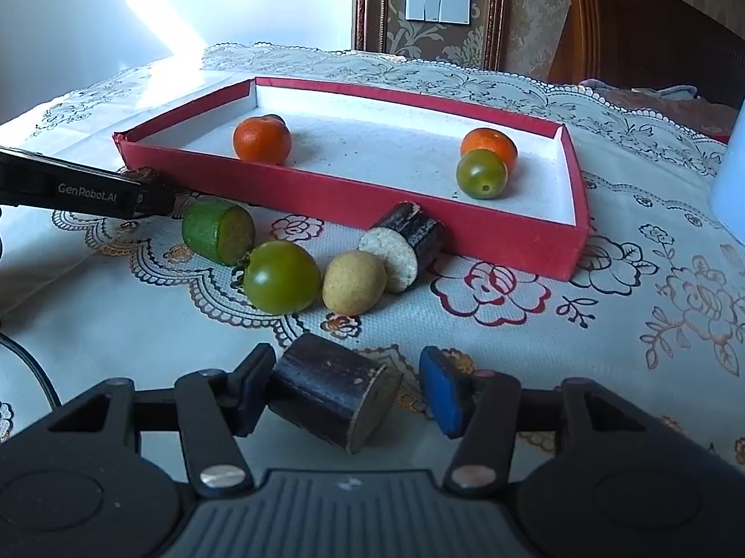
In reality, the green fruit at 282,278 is 34 millimetres wide.
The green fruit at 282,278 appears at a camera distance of 179 millimetres.
